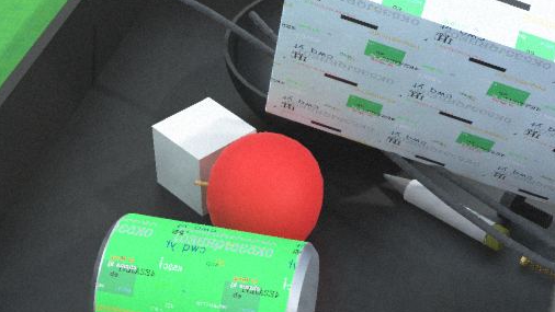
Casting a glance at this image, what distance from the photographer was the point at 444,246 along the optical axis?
0.67 meters

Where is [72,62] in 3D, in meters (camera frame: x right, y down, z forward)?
(-0.143, -0.065, 0.769)

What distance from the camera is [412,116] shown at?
597 mm

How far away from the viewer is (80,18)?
30.36 inches

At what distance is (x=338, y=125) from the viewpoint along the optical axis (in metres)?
0.64

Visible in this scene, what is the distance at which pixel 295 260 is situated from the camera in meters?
0.56

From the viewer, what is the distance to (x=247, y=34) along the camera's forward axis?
29.00 inches

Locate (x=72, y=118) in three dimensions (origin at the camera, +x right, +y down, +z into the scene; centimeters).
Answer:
(-14.5, -2.6, 78.0)

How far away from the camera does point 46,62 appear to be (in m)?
0.73

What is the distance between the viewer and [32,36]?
0.87m

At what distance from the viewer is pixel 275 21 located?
80.7 centimetres
